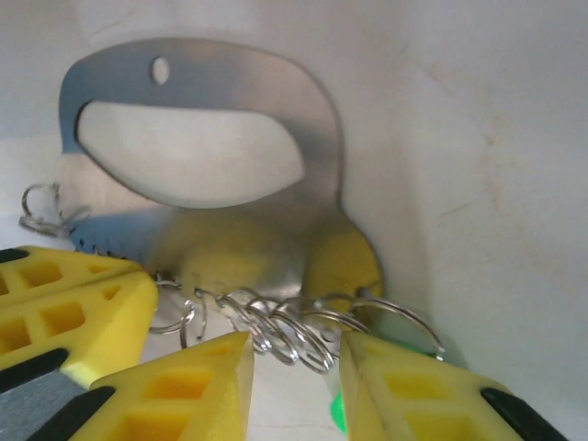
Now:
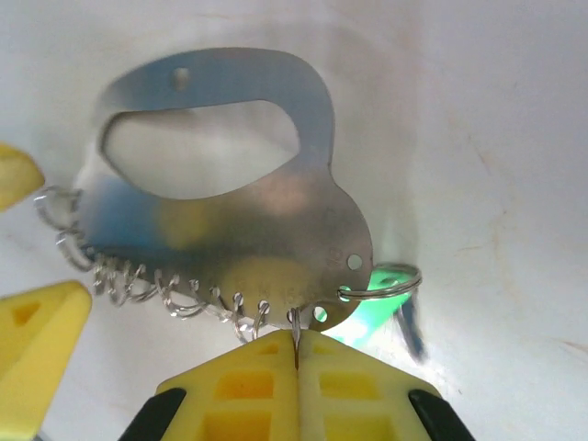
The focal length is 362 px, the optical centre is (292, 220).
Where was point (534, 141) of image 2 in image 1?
[498, 15]
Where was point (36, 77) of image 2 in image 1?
[15, 152]
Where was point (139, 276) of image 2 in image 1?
hidden
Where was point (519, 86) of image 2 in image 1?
out of view
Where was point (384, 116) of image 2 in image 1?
[290, 66]
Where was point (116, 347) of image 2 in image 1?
hidden
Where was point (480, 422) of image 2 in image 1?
out of view
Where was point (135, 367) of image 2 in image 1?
hidden
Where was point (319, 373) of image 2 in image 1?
on the gripper
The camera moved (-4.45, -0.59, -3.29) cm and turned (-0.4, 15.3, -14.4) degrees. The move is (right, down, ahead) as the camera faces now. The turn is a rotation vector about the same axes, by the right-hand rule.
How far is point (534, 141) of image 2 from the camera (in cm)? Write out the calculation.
In image 1: (498, 15)
Lens distortion: small
Corrected for the turn = (498, 15) rotated by (0.4, -15.3, 14.4) degrees = (424, 76)
Disparity in x = 424 - 534 = -110 px
Pixels from centre = 424 - 292 = 132 px
Depth = (focal length * move right - pixels from centre * move ahead) / disparity = (362 * (-4.45) - 132 * (-3.29)) / (-110) = (-1610.9 - (-434.28)) / (-110) = -1176.62 / (-110) = 10.7 cm
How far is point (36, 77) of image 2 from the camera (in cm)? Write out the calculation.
In image 1: (15, 152)
Lens distortion: small
Corrected for the turn = (15, 152) rotated by (0.4, -15.3, 14.4) degrees = (-145, 27)
Disparity in x = -145 - 36 = -181 px
Pixels from centre = -145 - 292 = -437 px
Depth = (focal length * move right - pixels from centre * move ahead) / disparity = (362 * (-4.45) - (-437) * (-3.29)) / (-181) = (-1610.9 - 1437.73) / (-181) = -3048.63 / (-181) = 16.8 cm
